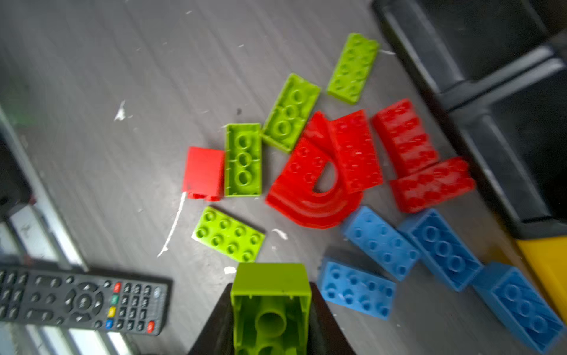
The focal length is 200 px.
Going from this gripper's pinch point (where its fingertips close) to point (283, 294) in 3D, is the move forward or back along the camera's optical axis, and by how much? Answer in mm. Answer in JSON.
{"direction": "back", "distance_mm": 23}

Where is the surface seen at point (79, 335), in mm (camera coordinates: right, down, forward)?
(-188, 143, 192)

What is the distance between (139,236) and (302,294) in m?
0.20

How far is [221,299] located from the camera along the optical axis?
7.3 centimetres

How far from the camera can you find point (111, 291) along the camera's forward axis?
0.18m

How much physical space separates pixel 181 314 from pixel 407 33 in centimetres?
32.4

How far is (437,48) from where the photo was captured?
0.17 meters

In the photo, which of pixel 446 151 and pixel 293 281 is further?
pixel 446 151

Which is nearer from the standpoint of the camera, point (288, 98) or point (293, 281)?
point (293, 281)

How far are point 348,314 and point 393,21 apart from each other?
26.1 cm

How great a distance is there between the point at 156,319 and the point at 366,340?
0.20m

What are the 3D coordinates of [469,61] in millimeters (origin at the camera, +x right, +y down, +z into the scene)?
(207, -116, 209)

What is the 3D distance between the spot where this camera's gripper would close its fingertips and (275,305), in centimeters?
2.2

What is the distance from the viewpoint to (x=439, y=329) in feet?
0.63

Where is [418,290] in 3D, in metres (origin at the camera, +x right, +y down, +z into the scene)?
(0.144, 0.104, 0.196)

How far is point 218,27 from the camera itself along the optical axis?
0.714 ft

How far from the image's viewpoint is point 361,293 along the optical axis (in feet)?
0.58

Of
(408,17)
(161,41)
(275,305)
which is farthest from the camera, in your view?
(161,41)

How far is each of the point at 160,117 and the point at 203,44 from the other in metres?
0.09

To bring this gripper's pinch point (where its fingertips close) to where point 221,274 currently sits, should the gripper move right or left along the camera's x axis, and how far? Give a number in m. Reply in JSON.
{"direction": "left", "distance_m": 0.051}

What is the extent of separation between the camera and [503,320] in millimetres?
184

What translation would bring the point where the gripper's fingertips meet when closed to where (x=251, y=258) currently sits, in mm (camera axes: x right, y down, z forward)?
(-19, 20, 92)

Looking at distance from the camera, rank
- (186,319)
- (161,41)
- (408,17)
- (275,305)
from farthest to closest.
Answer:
(161,41), (186,319), (408,17), (275,305)

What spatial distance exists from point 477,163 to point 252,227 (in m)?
0.21

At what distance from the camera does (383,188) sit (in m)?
0.20

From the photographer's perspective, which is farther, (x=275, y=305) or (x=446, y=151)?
(x=446, y=151)

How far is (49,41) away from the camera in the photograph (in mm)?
218
